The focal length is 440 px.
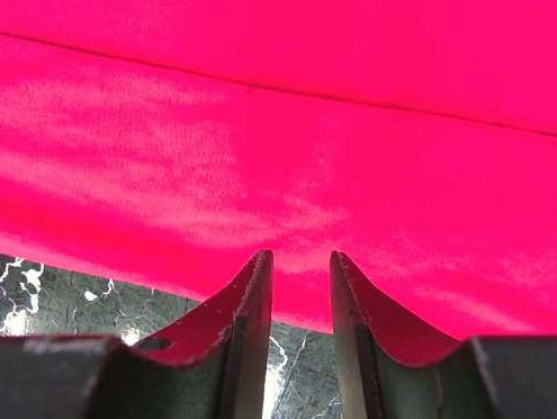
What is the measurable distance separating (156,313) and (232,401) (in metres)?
0.17

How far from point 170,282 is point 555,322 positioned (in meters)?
0.18

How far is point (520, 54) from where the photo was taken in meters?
0.17

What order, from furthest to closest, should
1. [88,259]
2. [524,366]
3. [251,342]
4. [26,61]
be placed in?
[88,259]
[26,61]
[251,342]
[524,366]

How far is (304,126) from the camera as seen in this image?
18.5 centimetres

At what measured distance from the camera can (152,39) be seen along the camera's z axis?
0.18 metres

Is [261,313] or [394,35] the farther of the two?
[394,35]

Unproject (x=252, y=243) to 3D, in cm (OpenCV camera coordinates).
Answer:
(-1.2, 1.6, 20.8)

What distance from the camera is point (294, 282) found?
0.688ft

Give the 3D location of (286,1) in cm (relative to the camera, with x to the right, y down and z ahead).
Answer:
(0.3, -8.1, 17.1)

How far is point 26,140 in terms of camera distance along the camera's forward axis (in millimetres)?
204

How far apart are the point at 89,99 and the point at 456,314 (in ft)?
0.63

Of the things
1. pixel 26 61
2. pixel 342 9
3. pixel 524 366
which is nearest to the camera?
pixel 524 366

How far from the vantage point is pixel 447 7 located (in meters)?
0.16

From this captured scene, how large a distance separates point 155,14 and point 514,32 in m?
0.14

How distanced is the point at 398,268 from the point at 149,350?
0.15 metres

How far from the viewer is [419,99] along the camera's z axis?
17.7cm

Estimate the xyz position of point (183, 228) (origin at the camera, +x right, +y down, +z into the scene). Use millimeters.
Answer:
(-44, 9, 211)

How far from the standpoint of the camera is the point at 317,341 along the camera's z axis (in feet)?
0.75

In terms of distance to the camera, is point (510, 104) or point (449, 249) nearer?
point (510, 104)

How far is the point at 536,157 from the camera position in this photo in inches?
6.93

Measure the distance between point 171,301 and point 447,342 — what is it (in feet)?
0.59
